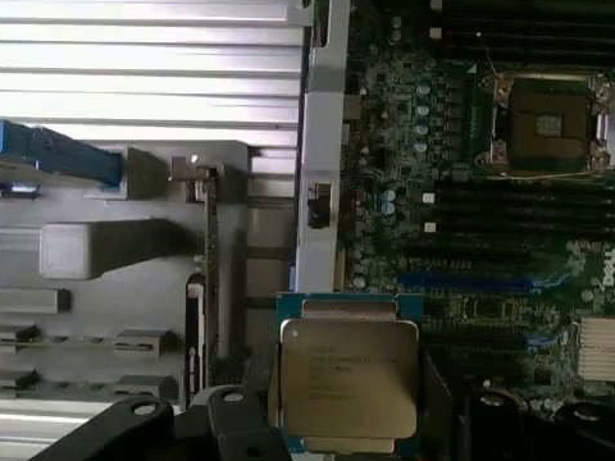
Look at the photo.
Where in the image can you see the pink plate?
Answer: can't see any pink plate
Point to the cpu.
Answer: <347, 382>
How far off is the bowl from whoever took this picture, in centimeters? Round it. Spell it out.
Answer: not in this picture
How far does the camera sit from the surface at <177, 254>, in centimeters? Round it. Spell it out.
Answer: thirty-nine centimetres
